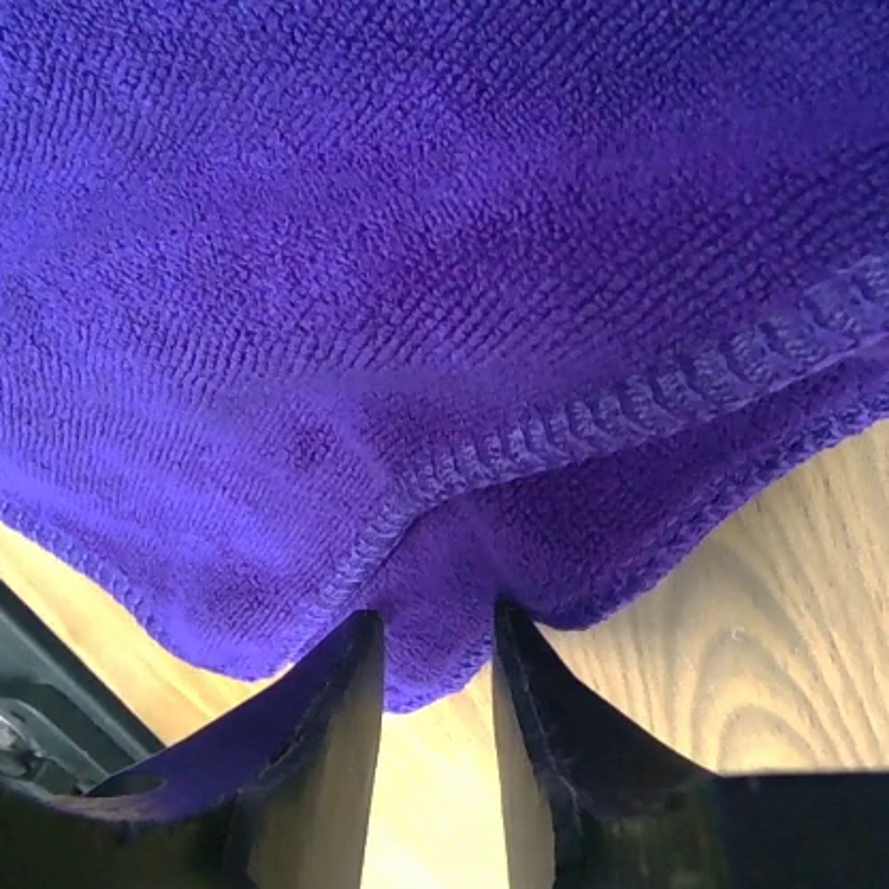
Q1. Compute the distance from the fingertips to the purple towel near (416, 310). Roughly is fine. Spell it out.
A1. Six centimetres

